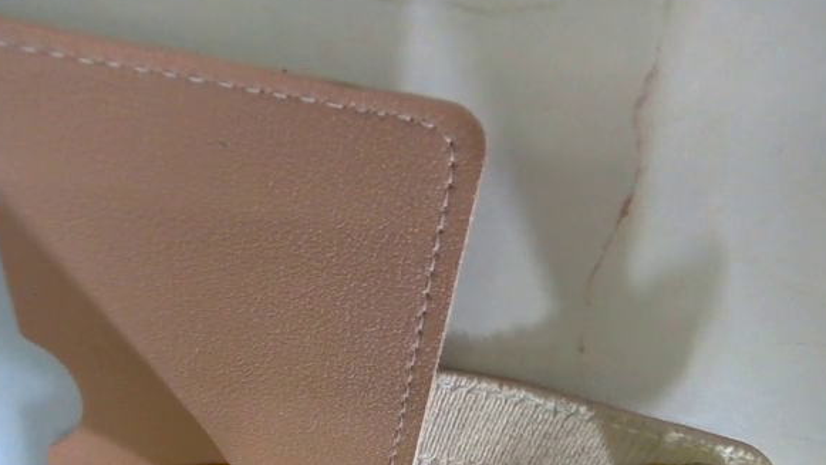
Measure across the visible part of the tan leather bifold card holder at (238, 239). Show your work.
True size ≈ 5.9 cm
Edge pixels: (13, 298), (432, 377)
Size in pixels = √((432 − 13)² + (377 − 298)²) = 426 px
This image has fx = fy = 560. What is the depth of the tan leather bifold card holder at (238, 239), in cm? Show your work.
Depth = focal length × true size ÷ size in pixels = 560 × 5.9 ÷ 426 = 7.8 cm
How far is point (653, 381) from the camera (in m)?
0.090
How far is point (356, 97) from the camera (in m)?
0.065
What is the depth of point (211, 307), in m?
0.075
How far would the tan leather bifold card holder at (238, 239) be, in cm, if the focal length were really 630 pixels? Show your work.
Depth = focal length × true size ÷ size in pixels = 630 × 5.9 ÷ 426 = 8.7 cm
